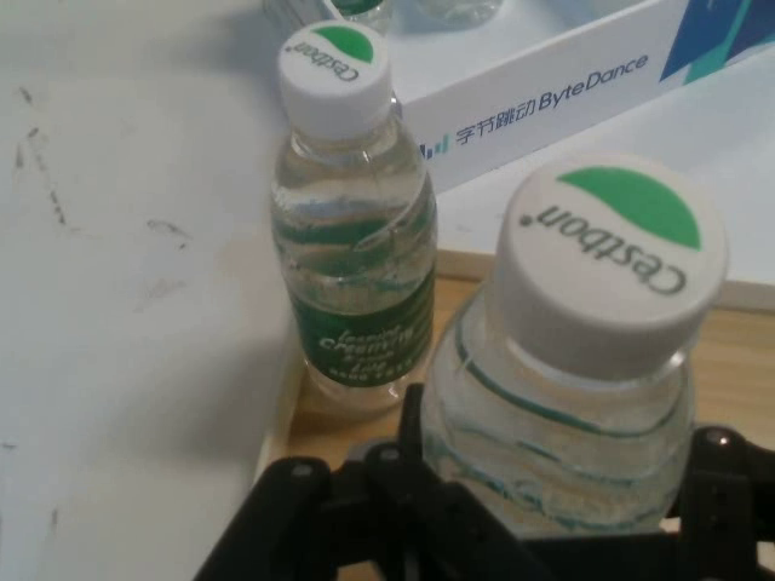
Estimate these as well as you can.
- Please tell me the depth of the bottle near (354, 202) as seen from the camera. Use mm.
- It's roughly 225 mm from the lens.
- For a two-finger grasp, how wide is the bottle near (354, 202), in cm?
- The bottle near (354, 202): about 5.6 cm.
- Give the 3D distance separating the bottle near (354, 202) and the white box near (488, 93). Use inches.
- Around 7.2 in.
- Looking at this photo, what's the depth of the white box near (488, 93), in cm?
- Maybe 37.9 cm.
